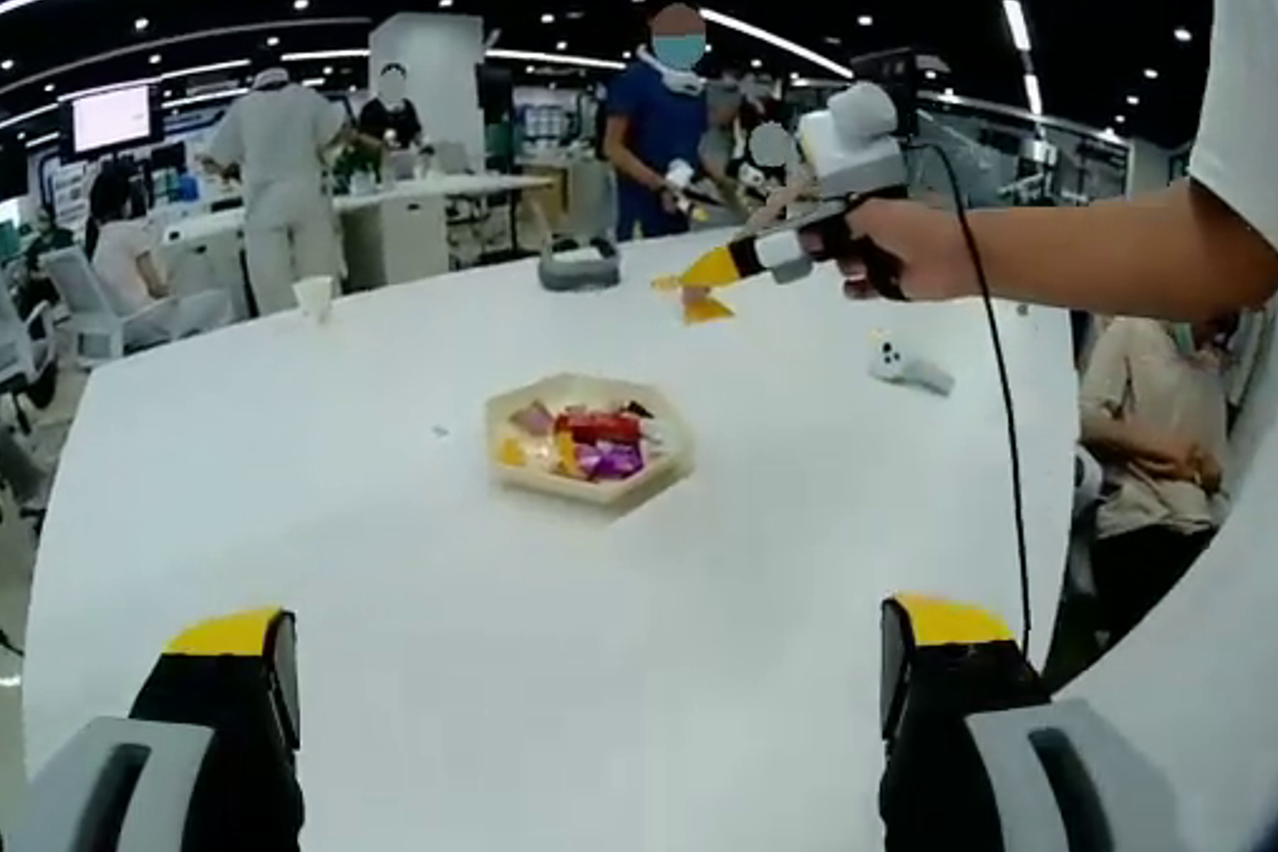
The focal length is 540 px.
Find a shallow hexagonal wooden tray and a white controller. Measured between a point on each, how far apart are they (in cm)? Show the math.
Shallow hexagonal wooden tray: pixel (555, 391), depth ≈ 60.8 cm
White controller: pixel (893, 366), depth ≈ 67.5 cm
Gap across the image ≈ 47.9 cm
Depth gap = 67.5 − 60.8 = 6.7 cm
Straight-line distance = √(gap across the image² + depth gap²) = √(47.9² + 6.7²) = 48.4 cm
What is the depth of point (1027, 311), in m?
1.054
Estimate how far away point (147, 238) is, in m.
1.659
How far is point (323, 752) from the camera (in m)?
0.226
